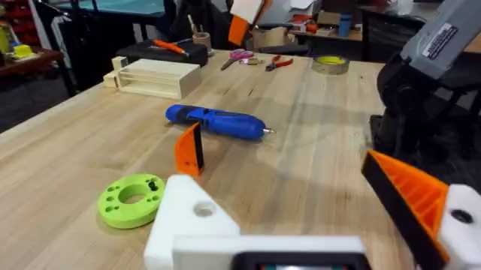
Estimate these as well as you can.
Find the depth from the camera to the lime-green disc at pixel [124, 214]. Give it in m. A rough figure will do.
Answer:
0.34 metres
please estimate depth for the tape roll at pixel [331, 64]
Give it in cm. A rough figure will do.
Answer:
78 centimetres
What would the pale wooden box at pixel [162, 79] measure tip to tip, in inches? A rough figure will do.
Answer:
8 inches
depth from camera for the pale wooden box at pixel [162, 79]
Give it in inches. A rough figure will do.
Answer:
26 inches
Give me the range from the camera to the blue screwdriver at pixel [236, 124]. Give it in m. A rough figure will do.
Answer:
0.49 metres
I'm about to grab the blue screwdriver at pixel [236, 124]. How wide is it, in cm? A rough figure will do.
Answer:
4 centimetres
